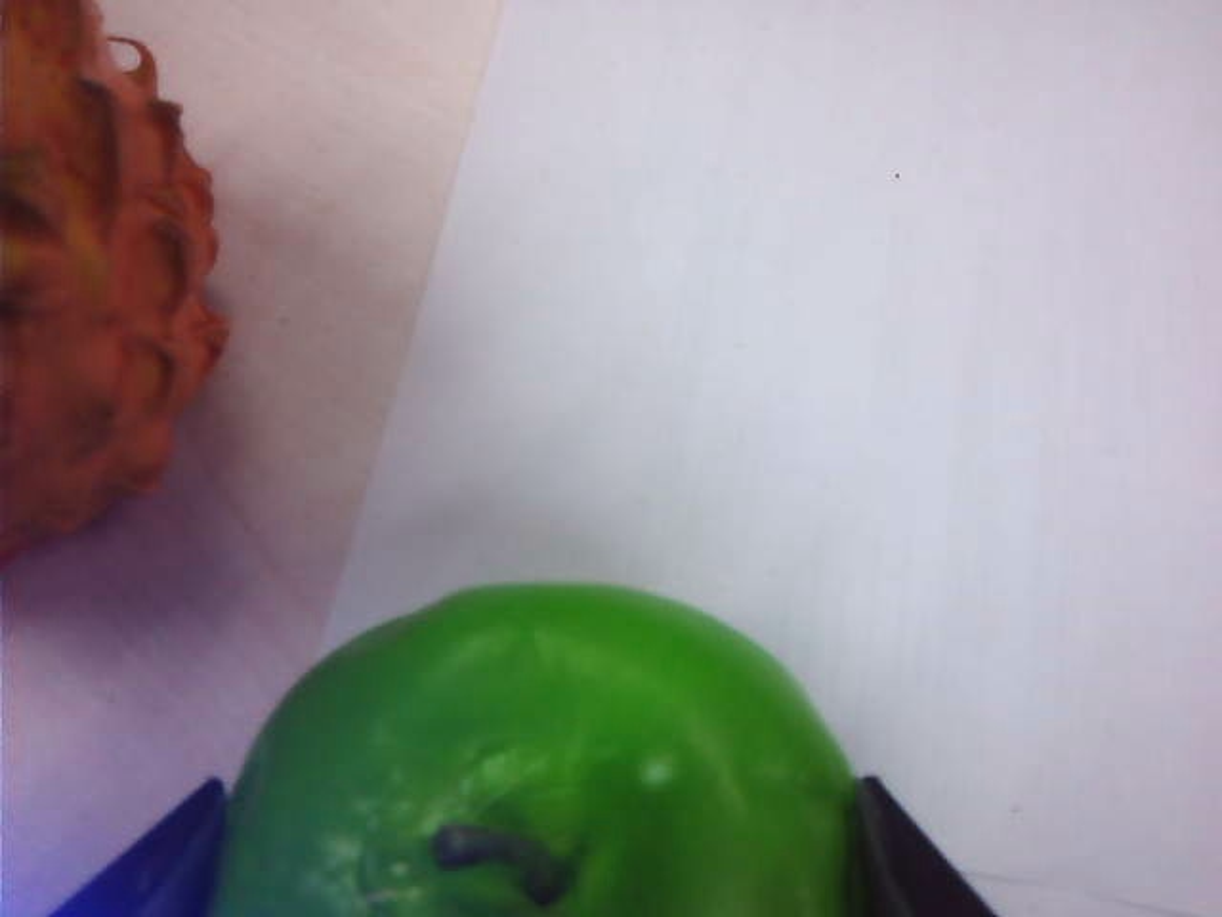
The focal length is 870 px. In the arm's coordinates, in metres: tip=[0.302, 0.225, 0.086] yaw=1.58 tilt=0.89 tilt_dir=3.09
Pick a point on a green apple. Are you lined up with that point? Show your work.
Green apple: pixel (545, 755)
Going straight down, the gripper lands at: (540, 793)
Error right in the picture ≈ 0.000 m
Error up in the picture ≈ 0.004 m
Picture right, in the arm's axes = (cos(yaw), sin(yaw)) = (cos(1.58), sin(1.58)) = (-0.009, 1.000)
Picture up, in the arm's axes = (-sin(yaw), cos(yaw)) = (-1.000, -0.009)
Move = error right * picture right + error up * picture up = 0.000 * (-0.009, 1.000) + 0.004 * (-1.000, -0.009) = (-0.004, 0.000) m
Target = tip + move = (0.302, 0.225) + (-0.004, 0.000) = (0.298, 0.225) m
Distance to move = sqrt((-0.004)^2 + 0.000^2) = 0.004 m
Lined up (within 0.02 m)? 0.004 < 0.02, so yes
